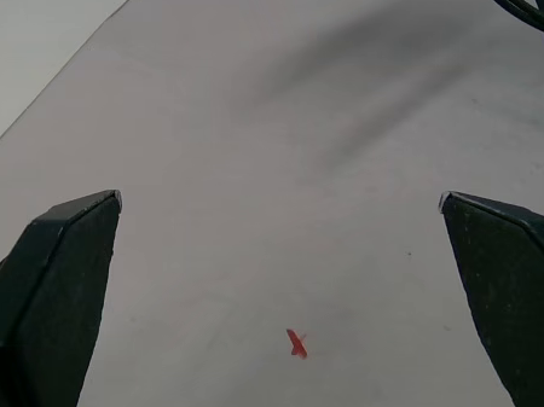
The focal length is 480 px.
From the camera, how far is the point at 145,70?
1.100ft

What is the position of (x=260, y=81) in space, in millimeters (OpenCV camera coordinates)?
(-8, -89, 342)

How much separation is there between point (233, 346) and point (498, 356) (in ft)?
0.496

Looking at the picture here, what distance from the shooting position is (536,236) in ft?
0.251

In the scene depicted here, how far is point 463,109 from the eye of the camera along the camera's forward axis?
35.0 centimetres

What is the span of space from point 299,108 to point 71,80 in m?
0.158

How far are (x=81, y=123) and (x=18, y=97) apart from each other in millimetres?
49

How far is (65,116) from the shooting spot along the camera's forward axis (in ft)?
0.973

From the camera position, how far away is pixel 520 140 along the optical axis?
13.23 inches

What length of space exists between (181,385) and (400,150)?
19.8 centimetres

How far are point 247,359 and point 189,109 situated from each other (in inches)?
6.70

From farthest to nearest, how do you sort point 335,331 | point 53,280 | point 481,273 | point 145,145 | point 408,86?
point 408,86 > point 145,145 > point 335,331 > point 481,273 > point 53,280

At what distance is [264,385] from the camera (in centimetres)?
21.2

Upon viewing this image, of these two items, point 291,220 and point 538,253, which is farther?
point 291,220

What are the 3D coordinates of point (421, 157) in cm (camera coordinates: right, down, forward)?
(9.5, -3.0, 31.3)

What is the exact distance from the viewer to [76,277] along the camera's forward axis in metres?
0.075

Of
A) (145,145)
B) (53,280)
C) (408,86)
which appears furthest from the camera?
(408,86)

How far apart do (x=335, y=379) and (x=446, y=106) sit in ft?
0.723

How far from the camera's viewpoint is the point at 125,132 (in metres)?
0.295

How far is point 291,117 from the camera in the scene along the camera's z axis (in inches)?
12.66

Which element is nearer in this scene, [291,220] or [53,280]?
[53,280]

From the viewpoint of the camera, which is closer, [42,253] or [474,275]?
[42,253]

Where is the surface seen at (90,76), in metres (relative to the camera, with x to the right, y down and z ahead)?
(-0.128, -0.089, 0.323)
